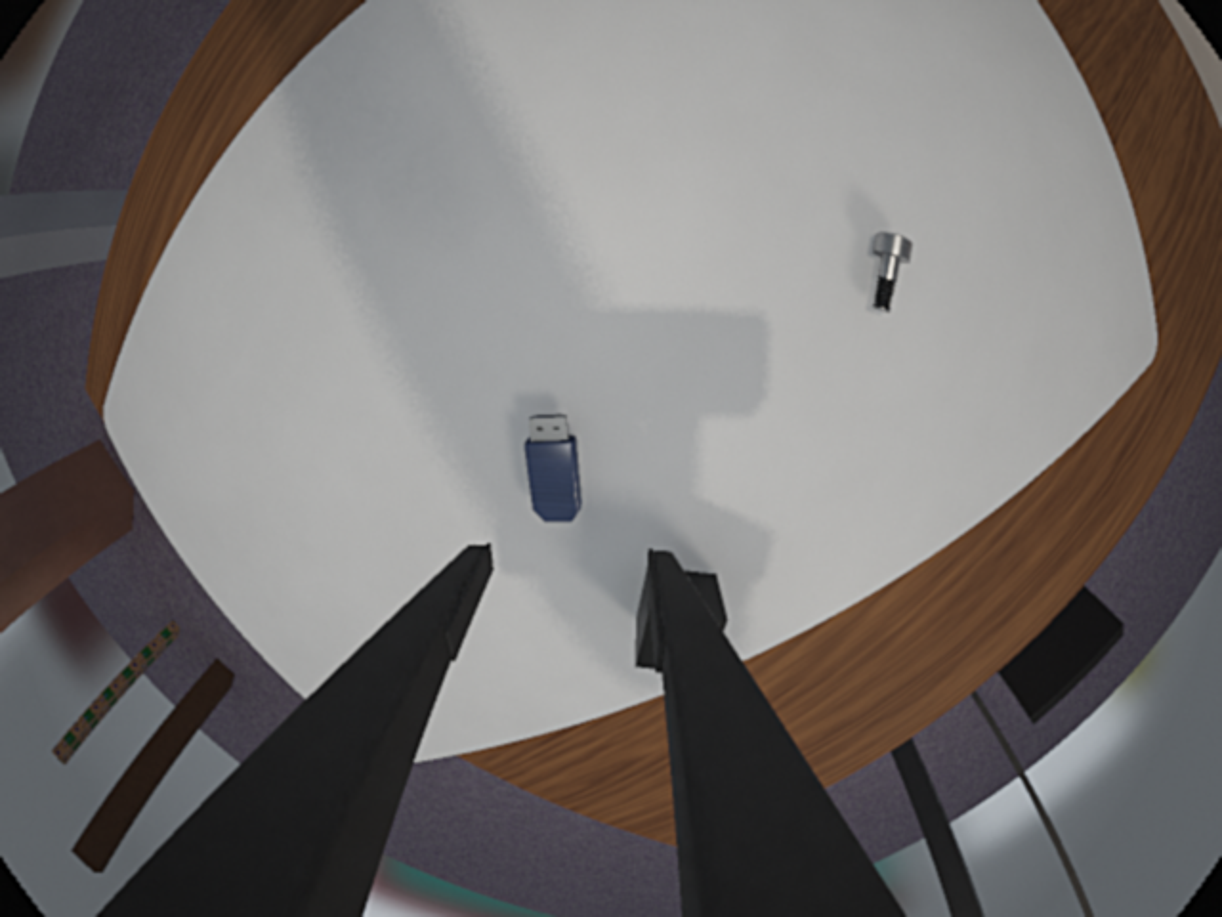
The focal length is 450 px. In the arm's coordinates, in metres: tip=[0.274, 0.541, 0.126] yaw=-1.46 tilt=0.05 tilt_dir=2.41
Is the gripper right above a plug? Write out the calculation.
Plug: pixel (552, 469)
Spot straight below the gripper: (595, 448)
Offset right in the picture ≈ -0.016 m
Offset up in the picture ≈ -0.006 m
Picture right, in the arm's axes = (cos(yaw), sin(yaw)) = (cos(-1.46), sin(-1.46)) = (0.111, -0.994)
Picture up, in the arm's axes = (-sin(yaw), cos(yaw)) = (0.994, 0.111)
Move = offset right × picture right + offset up × picture up = -0.016 × (0.111, -0.994) + (-0.006) × (0.994, 0.111) = (-0.008, 0.015) m
Target = tip + move = (0.274, 0.541) + (-0.008, 0.015) = (0.266, 0.556) m
Distance to move = √((-0.008)² + 0.015²) = 0.017 m
Lined up (within 0.02 m)? 0.017 < 0.02, so yes
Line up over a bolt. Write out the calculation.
Bolt: pixel (890, 258)
Spot straight below the gripper: (595, 448)
Offset right in the picture ≈ 0.105 m
Offset up in the picture ≈ 0.080 m
Picture right, in the arm's axes = (cos(yaw), sin(yaw)) = (cos(-1.46), sin(-1.46)) = (0.111, -0.994)
Picture up, in the arm's axes = (-sin(yaw), cos(yaw)) = (0.994, 0.111)
Move = offset right × picture right + offset up × picture up = 0.105 × (0.111, -0.994) + 0.080 × (0.994, 0.111) = (0.091, -0.095) m
Target = tip + move = (0.274, 0.541) + (0.091, -0.095) = (0.365, 0.446) m
Distance to move = √(0.091² + (-0.095)²) = 0.132 m
Already lined up (within 0.02 m)? 0.132 ≥ 0.02, so no
